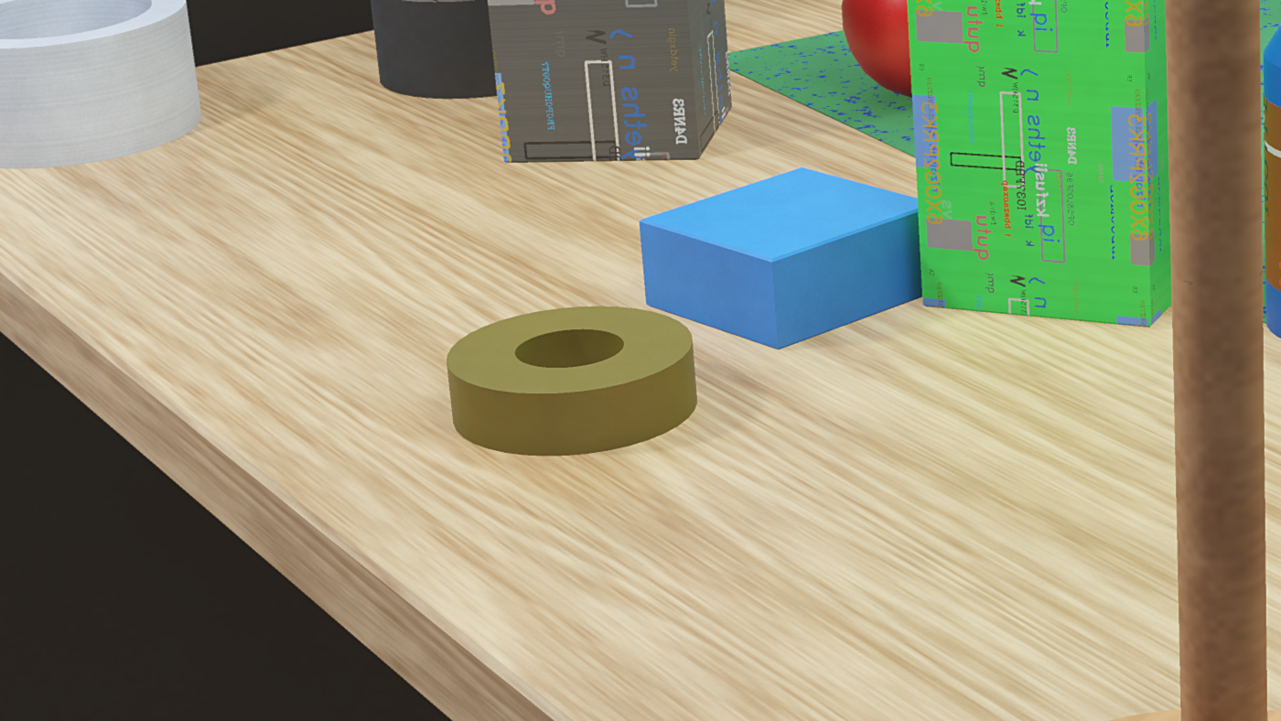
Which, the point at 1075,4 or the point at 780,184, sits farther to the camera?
the point at 780,184

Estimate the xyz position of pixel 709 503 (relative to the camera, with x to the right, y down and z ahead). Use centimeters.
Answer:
(1.9, 3.9, 82.8)

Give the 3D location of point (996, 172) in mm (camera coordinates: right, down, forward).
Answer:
(108, -57, 929)

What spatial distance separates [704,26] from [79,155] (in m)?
0.250

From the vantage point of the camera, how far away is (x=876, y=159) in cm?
111.0

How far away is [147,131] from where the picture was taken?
3.931 ft

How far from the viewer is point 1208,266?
1.865ft

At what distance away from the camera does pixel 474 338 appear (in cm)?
90.9

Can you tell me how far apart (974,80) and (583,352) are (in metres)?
0.143

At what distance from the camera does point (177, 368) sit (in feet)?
3.157

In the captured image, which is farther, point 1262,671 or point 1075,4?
point 1075,4

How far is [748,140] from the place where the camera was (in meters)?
1.146

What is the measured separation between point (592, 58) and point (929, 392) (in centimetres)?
27.8

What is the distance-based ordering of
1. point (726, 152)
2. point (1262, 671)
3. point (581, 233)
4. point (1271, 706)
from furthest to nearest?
point (726, 152) > point (581, 233) > point (1271, 706) > point (1262, 671)

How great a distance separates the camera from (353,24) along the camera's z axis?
4.846ft

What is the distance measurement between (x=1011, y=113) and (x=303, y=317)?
0.241 m

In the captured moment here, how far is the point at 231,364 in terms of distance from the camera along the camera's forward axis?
3.154 ft
